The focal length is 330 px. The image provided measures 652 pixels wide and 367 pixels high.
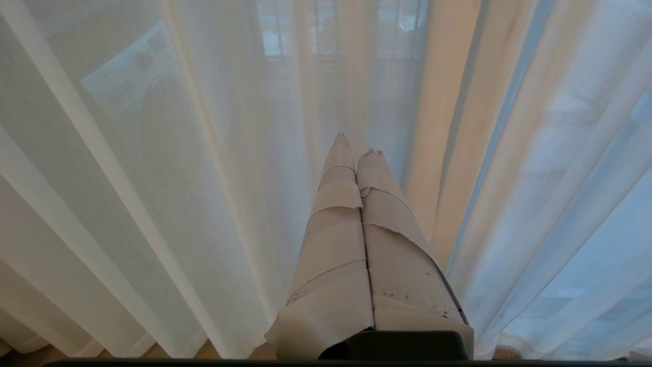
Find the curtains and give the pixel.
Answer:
(204, 179)

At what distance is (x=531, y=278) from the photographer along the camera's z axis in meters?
0.903

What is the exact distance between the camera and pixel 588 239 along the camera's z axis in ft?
2.625

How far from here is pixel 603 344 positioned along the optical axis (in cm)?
111.9

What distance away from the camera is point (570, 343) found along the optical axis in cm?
113.5

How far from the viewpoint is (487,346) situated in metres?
1.064
